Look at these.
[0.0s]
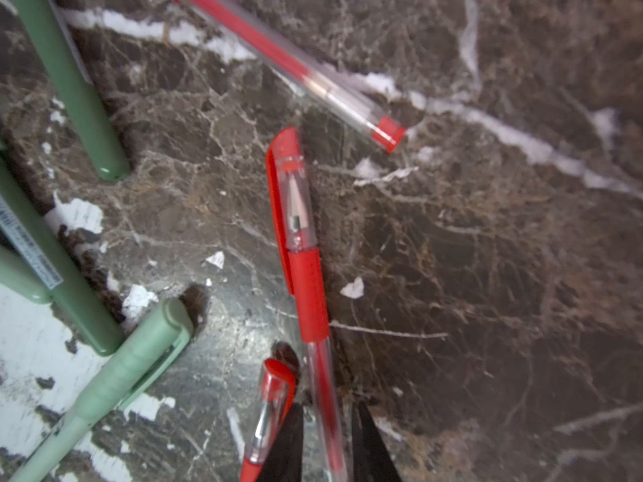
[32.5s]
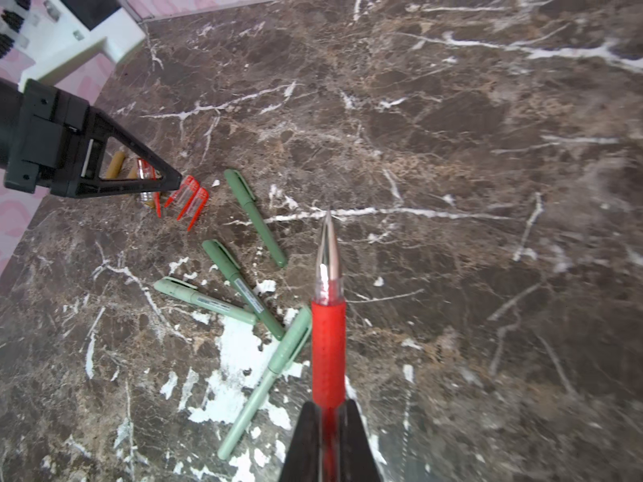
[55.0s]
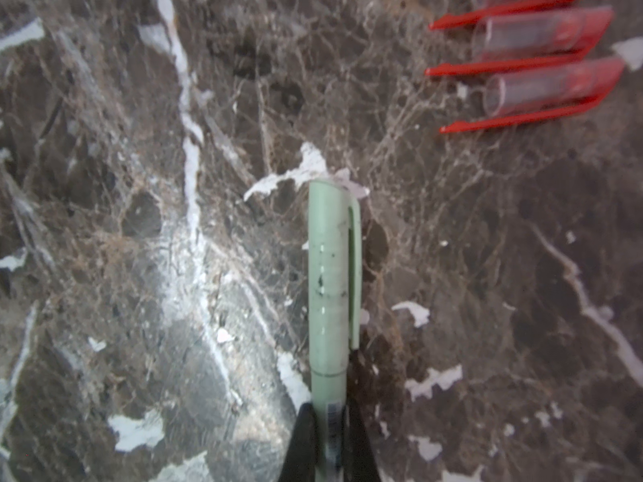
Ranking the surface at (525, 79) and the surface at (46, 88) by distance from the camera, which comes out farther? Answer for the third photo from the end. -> The surface at (46, 88)
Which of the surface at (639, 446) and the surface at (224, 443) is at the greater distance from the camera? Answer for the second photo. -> The surface at (224, 443)
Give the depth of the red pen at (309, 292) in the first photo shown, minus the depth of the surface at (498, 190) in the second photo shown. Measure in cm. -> -13.0 cm
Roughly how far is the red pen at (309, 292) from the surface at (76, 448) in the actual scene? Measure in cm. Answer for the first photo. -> ~13.4 cm
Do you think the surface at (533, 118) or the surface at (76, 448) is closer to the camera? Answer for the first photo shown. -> The surface at (533, 118)
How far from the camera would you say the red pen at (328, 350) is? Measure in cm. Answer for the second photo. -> ~8.2 cm
